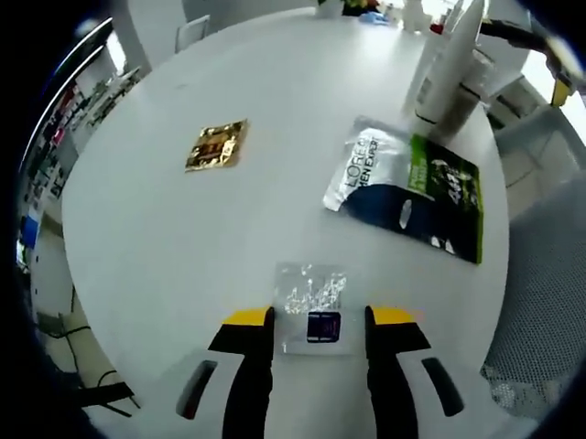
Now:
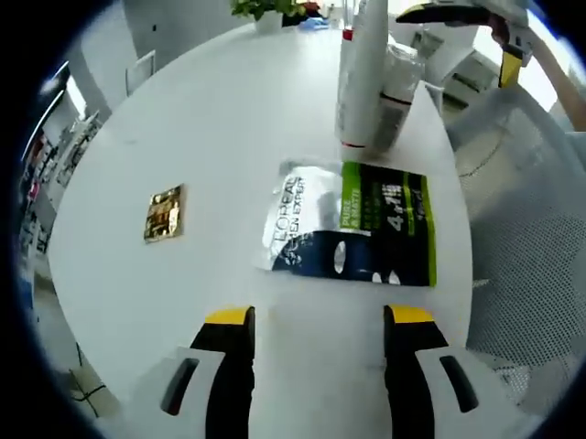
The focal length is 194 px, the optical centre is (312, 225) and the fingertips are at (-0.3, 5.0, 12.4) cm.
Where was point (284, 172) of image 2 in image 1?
[358, 128]
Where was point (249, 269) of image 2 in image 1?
[312, 208]
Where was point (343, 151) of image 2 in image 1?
[412, 125]
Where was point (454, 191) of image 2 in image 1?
[499, 188]
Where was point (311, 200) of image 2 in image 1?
[383, 158]
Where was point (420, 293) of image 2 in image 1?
[469, 267]
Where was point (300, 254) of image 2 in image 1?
[368, 203]
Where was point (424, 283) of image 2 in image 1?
[472, 260]
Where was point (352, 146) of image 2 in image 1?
[424, 120]
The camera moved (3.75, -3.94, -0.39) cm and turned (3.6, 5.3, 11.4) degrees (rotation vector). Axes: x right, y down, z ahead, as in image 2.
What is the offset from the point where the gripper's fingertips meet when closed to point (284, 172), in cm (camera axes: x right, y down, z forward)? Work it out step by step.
In image 1: (358, 128)
Lens distortion: too large to triangulate
Estimated depth ≈ 18.9 cm
Right of the camera ≈ -2.8 cm
Down from the camera ≈ -5.3 cm
Offset = (right, down, depth) − fingertips = (-2.8, -5.3, 18.9) − (-0.3, 5.0, 12.4) = (-2.5, -10.3, 6.5) cm
Would closing now pinch that exact spot? no
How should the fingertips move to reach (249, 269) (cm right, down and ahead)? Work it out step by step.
In image 1: (312, 208)
Lens distortion: small
Without the rotation = (312, 208) rotated by (-3.6, -5.3, -11.4) degrees = (292, 222)
Disparity in y = 222 − 269 = -47 px
Pixels from centre = 222 − 225 = -3 px
Depth = (focal length × move down − pixels from centre × move ahead) ÷ disparity = (194 × (-3.94) − (-3) × (-0.39)) ÷ (-47) = (-764.36 − 1.17) ÷ (-47) = -765.53 ÷ (-47) = 16.3 cm
Right of the camera ≈ -5.6 cm
Down from the camera ≈ 3.9 cm
Offset = (right, down, depth) − fingertips = (-5.6, 3.9, 16.3) − (-0.3, 5.0, 12.4) = (-5.3, -1.1, 3.9) cm
Would closing now pinch that exact spot? no
